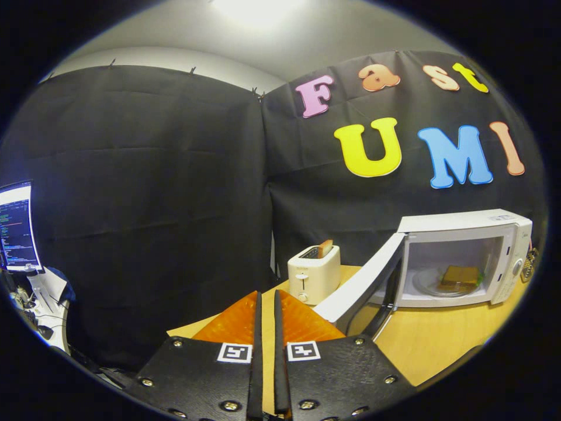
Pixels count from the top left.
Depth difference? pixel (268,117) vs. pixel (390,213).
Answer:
15.0 in
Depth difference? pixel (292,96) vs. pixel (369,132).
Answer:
9.6 in
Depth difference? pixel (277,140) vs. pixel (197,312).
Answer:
14.2 in
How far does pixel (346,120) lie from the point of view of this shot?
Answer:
31.9 in
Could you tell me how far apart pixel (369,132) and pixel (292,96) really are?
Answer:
22.6 in
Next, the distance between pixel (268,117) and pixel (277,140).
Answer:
8.8 in
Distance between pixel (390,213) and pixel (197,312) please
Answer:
39.4 in
